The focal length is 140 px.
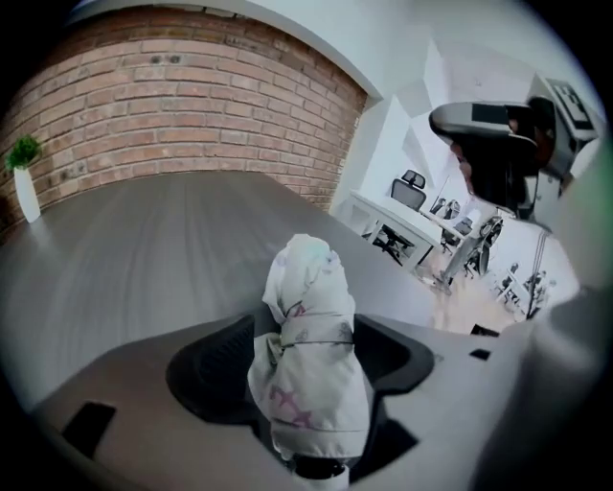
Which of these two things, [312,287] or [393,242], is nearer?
[312,287]

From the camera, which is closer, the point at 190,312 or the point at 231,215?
the point at 190,312

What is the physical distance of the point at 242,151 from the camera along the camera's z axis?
54.5 centimetres

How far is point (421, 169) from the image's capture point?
202.9 cm

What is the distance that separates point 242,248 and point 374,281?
0.220 meters

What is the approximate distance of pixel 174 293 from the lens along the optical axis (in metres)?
0.124

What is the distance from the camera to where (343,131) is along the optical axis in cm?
79.6

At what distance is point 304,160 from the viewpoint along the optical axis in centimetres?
77.4

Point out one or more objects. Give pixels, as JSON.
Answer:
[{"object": "folded umbrella", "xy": [311, 369]}]

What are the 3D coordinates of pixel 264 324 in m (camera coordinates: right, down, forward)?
(-0.041, 0.079, 0.133)

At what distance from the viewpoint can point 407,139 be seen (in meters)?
1.262

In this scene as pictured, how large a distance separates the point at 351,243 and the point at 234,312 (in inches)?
10.42

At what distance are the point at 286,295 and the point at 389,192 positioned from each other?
2.210 metres

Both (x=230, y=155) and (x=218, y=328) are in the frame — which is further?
(x=230, y=155)

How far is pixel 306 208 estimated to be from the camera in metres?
0.412

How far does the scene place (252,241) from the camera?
9.14 inches

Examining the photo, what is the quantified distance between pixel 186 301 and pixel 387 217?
85.4 centimetres

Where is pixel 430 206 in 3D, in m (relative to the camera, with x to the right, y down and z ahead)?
(2.614, -0.838, 2.425)
